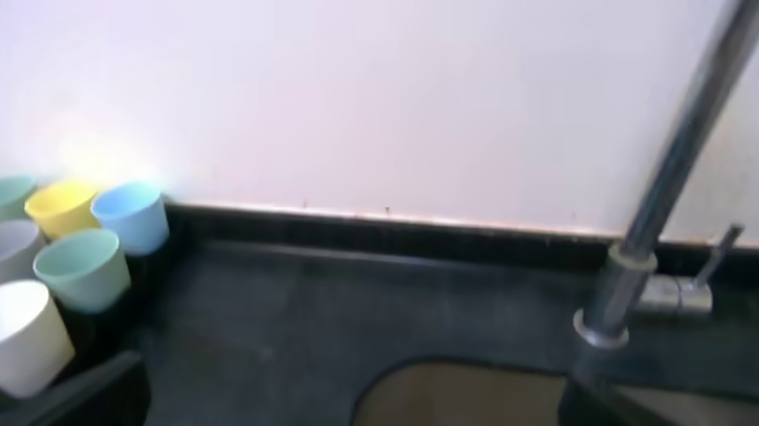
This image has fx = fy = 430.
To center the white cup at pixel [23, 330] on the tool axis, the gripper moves 265 millimetres to the left and 147 millimetres down.
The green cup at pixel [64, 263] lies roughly 432 millimetres from the fingertips.
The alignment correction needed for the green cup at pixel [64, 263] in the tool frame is 294 millimetres to the left and 145 millimetres down.
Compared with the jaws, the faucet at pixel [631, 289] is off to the right.
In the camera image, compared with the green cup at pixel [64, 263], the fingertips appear lower.
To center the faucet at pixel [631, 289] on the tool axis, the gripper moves 233 millimetres to the right and 134 millimetres down.
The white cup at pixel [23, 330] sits 354 millimetres from the gripper's fingertips.
